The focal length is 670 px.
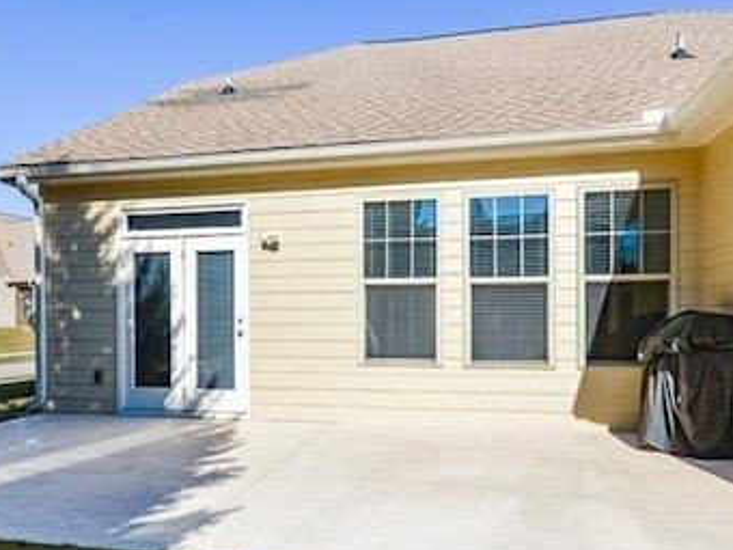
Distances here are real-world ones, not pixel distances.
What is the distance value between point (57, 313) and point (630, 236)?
634cm

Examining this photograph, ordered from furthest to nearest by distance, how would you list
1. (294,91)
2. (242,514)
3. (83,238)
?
(294,91), (83,238), (242,514)

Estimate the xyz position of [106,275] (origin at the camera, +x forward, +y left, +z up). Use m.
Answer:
(7.70, 3.02, -0.01)

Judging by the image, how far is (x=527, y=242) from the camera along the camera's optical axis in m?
6.75

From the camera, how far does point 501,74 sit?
28.5ft

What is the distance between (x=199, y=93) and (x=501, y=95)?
15.5 feet

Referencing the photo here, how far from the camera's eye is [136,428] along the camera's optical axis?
22.0 feet

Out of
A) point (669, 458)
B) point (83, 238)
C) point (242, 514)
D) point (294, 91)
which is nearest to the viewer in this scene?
point (242, 514)

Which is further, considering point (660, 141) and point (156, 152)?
point (156, 152)

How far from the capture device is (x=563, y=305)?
6.63 metres

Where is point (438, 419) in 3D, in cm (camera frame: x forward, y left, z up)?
(684, -73, -148)

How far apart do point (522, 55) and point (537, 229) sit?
3815 mm

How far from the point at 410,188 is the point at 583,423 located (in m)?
2.89

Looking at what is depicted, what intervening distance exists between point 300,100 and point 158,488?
19.1 ft

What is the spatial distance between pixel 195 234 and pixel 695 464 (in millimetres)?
5370

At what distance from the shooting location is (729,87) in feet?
16.3

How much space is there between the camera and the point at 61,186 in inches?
310

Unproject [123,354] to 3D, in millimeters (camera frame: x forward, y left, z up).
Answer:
(7611, 2805, -925)

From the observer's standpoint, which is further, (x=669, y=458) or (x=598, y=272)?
(x=598, y=272)

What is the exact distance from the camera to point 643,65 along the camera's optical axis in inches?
321

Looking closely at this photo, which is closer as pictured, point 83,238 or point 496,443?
point 496,443

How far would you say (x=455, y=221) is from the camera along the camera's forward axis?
691 centimetres

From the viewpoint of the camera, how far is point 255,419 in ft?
23.6
